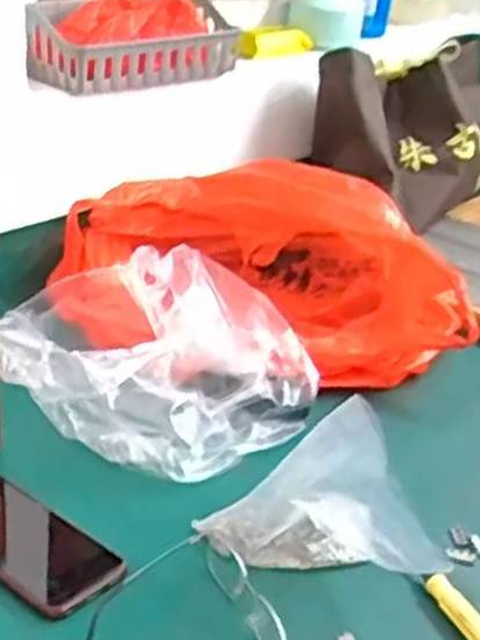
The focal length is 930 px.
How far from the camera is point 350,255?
1131 mm

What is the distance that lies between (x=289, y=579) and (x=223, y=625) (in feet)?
0.218

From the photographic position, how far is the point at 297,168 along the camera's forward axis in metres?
1.074

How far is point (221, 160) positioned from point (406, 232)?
32.6 centimetres

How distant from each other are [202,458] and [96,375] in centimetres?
11.1

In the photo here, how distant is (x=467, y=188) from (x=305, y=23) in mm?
316

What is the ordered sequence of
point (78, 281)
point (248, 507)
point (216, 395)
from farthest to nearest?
point (78, 281) > point (216, 395) > point (248, 507)

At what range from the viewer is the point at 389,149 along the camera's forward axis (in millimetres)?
1217

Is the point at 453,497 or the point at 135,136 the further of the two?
the point at 135,136

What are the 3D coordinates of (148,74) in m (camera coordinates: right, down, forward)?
(-0.104, -0.275, 1.058)

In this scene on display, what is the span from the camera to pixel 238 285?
0.939 meters

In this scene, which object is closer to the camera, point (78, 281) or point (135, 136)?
point (78, 281)

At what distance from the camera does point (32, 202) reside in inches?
39.38

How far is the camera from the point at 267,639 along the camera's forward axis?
1.967 ft

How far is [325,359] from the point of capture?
927mm

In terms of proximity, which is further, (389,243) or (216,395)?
(389,243)

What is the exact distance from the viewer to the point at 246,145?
48.83 inches

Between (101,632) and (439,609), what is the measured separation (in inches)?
9.24

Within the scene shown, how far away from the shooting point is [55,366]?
0.758m

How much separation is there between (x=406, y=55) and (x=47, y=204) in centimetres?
58.5

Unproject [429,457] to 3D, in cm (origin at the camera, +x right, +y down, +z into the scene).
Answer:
(15.8, 11.6, 79.1)

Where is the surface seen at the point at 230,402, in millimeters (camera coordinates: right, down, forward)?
(-9, 72, 810)

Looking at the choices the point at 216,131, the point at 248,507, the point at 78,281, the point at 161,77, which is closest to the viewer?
the point at 248,507
